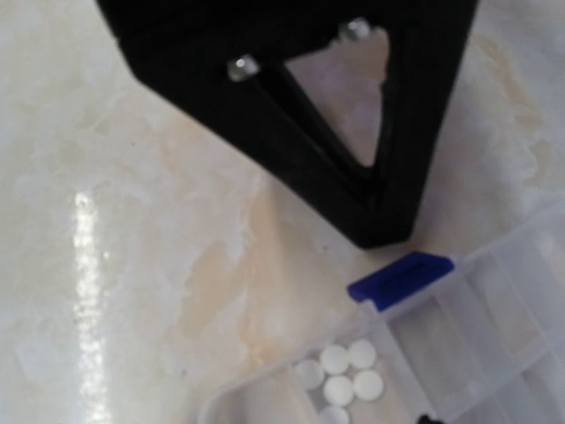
(1) Tell me the distance between the spot at pixel (x=205, y=278) and the spot at pixel (x=117, y=281). Answer in cm.
Solution: Approx. 2.7 cm
(2) Tell me the distance between the spot at pixel (x=548, y=381) and the spot at pixel (x=41, y=409). Answer in cm.
Solution: Approx. 15.1 cm
(3) Tell me the distance between the spot at pixel (x=39, y=100) and the spot at pixel (x=350, y=68). Answer in cm.
Solution: Approx. 11.8 cm
(4) Hey, which is nearer the camera, the spot at pixel (x=551, y=34) or the spot at pixel (x=205, y=278)?
Solution: The spot at pixel (x=205, y=278)
(5) For the spot at pixel (x=39, y=100) and the spot at pixel (x=41, y=409), which is farther from the camera?
Solution: The spot at pixel (x=39, y=100)
(6) What depth would a depth sensor at the camera report for the spot at pixel (x=350, y=68) in cm?
Solution: Approx. 16.4 cm
